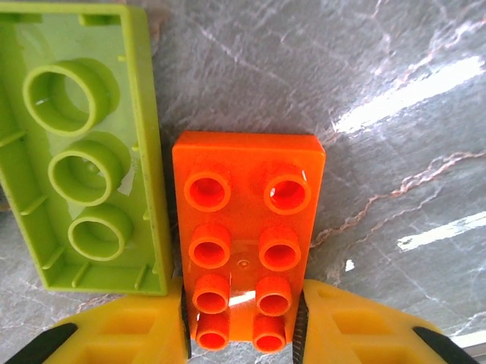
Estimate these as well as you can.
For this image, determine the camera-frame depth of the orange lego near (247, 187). 64 mm
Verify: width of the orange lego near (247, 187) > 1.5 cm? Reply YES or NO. YES
